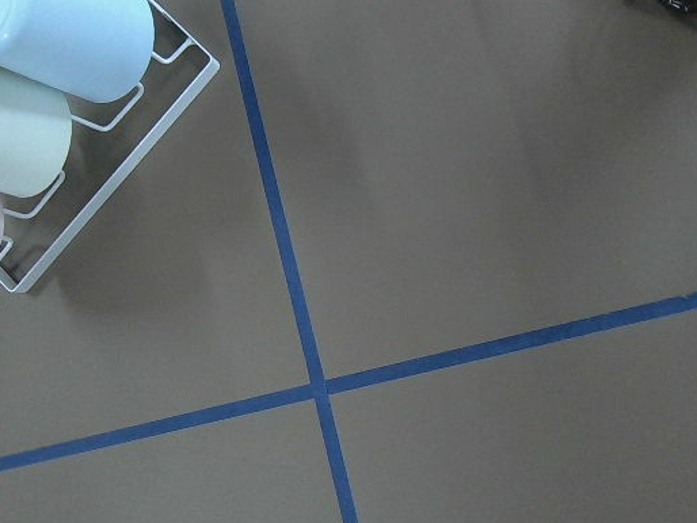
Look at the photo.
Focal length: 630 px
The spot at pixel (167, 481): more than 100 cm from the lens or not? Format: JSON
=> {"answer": false}
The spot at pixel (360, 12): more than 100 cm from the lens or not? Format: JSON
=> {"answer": false}
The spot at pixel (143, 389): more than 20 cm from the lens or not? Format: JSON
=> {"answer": true}
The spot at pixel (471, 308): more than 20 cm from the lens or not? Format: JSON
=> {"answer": true}
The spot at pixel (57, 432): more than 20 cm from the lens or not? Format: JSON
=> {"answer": true}
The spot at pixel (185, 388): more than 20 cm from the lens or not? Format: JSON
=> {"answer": true}
